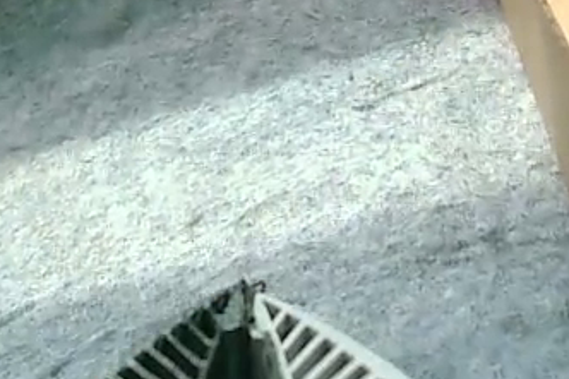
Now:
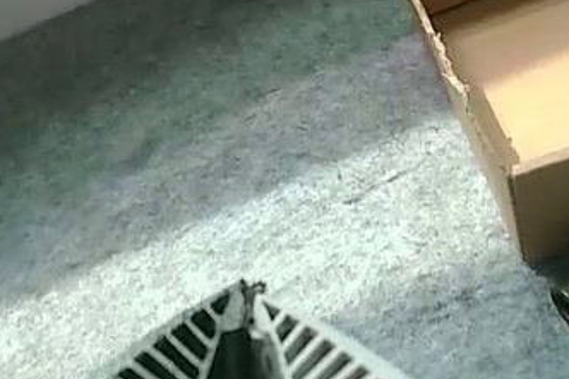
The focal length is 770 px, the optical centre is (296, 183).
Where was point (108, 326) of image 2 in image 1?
[46, 224]
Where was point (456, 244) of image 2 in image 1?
[489, 172]
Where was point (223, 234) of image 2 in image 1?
[200, 130]
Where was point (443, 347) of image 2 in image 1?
[459, 296]
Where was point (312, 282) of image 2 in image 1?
[302, 199]
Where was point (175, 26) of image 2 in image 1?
out of view
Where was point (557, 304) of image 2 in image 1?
out of view
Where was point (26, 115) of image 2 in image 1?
out of view
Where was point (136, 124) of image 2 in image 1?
out of view
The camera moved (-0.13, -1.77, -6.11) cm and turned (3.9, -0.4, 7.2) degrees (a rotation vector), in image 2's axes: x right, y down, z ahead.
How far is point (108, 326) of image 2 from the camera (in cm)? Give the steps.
Same point in image 1: (46, 224)
Lens distortion: small
With the camera's turn undone = (46, 224) rotated by (-3.9, 0.4, -7.2) degrees = (61, 307)
Parallax in x = 61 − 108 = -47 px
Pixels from centre = 61 − 296 = -235 px
Depth = (focal length × move right − pixels from centre × move ahead) / parallax = (770 × (-0.13) − (-235) × (-6.11)) / (-47) = (-100.1 − 1435.85) / (-47) = -1535.95 / (-47) = 32.7 cm
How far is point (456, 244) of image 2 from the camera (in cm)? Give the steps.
Same point in image 1: (489, 172)
Lens distortion: small
With the camera's turn undone = (489, 172) rotated by (-3.9, 0.4, -7.2) degrees = (495, 200)
Parallax in y = 200 − 244 = -44 px
Pixels from centre = 200 − 183 = 17 px
Depth = (focal length × move down − pixels from centre × move ahead) / parallax = (770 × (-1.77) − 17 × (-6.11)) / (-44) = (-1362.9 − (-103.87)) / (-44) = -1259.03 / (-44) = 28.6 cm
